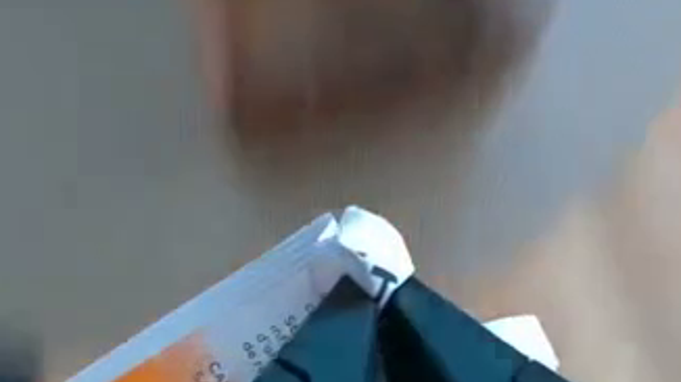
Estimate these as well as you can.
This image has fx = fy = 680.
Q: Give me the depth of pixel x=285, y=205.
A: 8.0 inches
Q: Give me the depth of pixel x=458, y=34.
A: 8.6 inches
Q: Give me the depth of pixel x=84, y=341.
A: 7.5 inches
